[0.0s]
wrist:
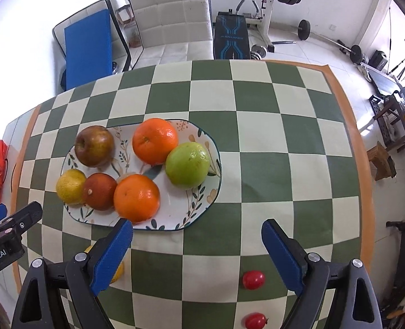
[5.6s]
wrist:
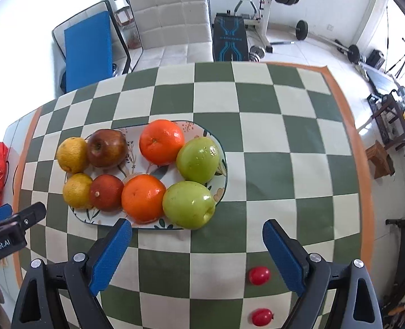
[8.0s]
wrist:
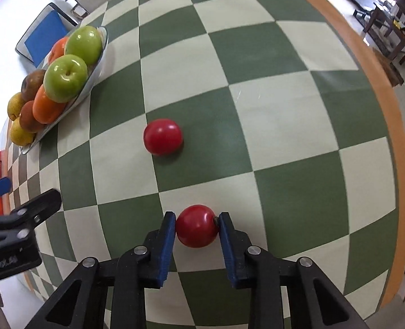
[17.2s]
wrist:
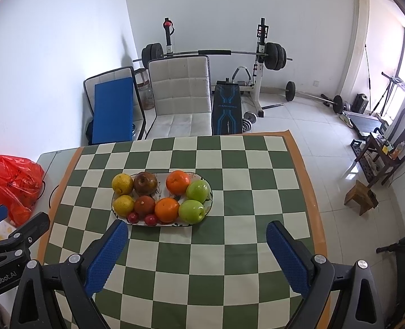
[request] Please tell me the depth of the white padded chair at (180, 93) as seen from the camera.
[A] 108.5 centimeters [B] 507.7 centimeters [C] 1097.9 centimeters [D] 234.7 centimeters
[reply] A
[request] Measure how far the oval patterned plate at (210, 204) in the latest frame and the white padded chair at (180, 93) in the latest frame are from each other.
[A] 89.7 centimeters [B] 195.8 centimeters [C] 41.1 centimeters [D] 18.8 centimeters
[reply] A
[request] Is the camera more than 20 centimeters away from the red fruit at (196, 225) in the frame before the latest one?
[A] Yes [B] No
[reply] B
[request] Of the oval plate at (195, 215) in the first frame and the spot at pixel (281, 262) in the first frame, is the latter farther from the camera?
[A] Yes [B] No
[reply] B
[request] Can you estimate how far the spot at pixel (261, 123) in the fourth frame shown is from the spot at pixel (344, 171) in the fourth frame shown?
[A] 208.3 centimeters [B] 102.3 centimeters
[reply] B
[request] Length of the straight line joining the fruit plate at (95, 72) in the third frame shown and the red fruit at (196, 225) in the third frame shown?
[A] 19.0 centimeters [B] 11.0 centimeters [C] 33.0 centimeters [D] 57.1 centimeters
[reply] A
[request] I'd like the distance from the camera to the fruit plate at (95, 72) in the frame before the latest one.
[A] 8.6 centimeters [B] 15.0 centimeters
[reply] B
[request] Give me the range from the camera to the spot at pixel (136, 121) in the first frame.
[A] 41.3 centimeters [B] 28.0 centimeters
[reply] B
